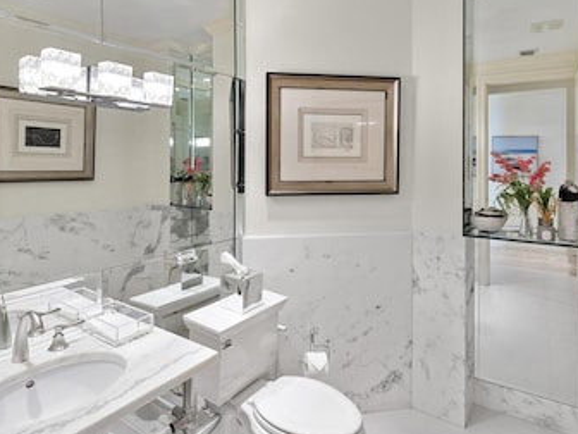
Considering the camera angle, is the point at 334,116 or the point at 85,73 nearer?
the point at 85,73

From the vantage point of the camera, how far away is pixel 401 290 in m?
2.06

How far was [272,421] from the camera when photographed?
147 cm

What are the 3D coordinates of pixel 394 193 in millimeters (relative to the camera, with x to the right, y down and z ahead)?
(567, -142, 1961)

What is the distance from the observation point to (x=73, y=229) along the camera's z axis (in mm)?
1344

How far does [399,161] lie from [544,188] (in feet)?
2.39

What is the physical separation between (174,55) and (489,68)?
64.2 inches

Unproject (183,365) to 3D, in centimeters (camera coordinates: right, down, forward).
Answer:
(-30, 42, 117)

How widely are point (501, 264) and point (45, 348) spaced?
2.08 m

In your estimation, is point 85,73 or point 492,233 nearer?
point 85,73

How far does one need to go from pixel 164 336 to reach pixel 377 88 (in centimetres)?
148

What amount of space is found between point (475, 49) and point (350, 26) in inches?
28.2

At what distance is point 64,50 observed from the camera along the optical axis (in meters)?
1.23

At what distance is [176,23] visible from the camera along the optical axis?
1.53 m

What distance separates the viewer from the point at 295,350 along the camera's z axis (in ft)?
6.57

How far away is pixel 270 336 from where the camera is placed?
5.85 ft

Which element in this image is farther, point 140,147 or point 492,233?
point 492,233

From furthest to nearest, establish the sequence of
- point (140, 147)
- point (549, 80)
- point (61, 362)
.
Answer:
point (549, 80), point (140, 147), point (61, 362)

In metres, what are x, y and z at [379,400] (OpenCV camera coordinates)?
(0.49, 0.94, 2.12)

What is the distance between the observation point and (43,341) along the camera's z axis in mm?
1263

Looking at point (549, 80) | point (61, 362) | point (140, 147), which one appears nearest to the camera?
point (61, 362)

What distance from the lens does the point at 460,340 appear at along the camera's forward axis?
1975 millimetres

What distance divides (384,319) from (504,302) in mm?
677
